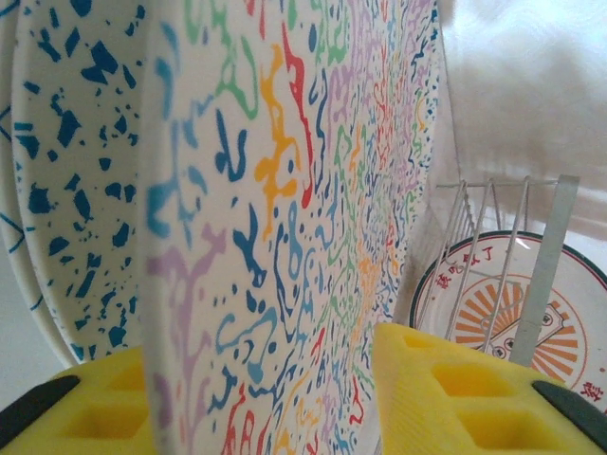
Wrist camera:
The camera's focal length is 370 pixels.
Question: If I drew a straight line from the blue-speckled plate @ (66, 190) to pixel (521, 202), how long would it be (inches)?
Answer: roughly 13.4 in

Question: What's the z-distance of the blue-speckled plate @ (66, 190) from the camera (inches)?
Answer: roughly 3.1 in

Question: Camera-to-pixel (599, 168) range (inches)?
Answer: roughly 13.4 in

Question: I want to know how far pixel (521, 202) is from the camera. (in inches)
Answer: roughly 12.6 in

